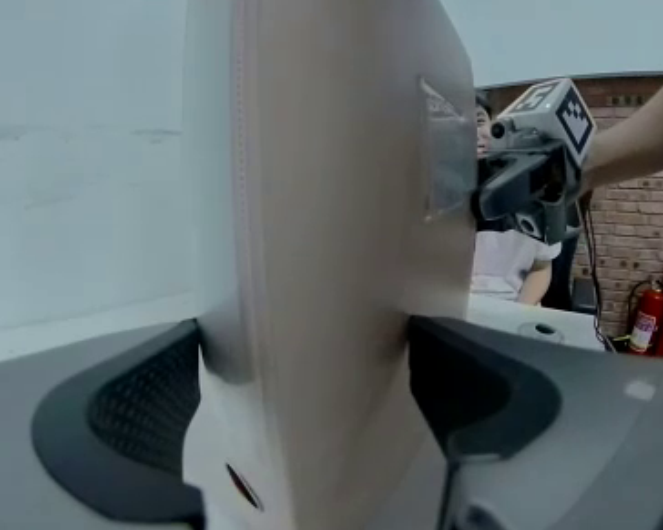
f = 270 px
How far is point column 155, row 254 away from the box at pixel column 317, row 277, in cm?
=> The direct distance between point column 155, row 254 and the box at pixel column 317, row 277 works out to 46.7 cm.
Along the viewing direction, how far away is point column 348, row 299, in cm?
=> Relative to the camera, point column 348, row 299 sits at a depth of 7.7 cm.
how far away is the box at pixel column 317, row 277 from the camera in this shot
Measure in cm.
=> The box at pixel column 317, row 277 has a depth from the camera of 6.7 cm.
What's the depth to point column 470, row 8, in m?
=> Measured from the camera, point column 470, row 8 is 1.013 m away.
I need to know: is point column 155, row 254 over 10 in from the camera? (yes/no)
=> Yes
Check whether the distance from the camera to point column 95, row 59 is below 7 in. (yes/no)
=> No
